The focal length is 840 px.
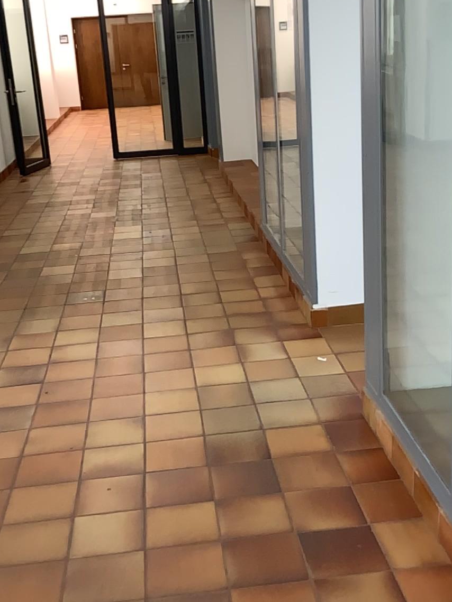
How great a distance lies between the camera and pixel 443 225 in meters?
3.30

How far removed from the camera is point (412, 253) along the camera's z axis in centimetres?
336

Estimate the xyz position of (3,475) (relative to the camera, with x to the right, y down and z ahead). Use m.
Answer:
(-0.86, 0.67, 3.27)

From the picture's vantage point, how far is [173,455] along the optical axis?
3.35 metres

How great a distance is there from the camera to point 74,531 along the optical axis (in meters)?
2.88

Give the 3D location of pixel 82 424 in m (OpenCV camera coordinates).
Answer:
(-0.62, 0.53, 3.67)

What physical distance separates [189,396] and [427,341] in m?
1.11

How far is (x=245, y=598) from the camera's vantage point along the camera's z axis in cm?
248

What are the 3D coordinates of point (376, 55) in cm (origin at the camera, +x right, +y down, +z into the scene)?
(54, -88, 300)

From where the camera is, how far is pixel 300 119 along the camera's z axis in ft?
14.5

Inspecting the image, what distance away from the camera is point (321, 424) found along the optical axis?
3.54 meters

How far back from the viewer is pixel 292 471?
3.17 m

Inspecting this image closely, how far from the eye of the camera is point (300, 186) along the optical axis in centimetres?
457
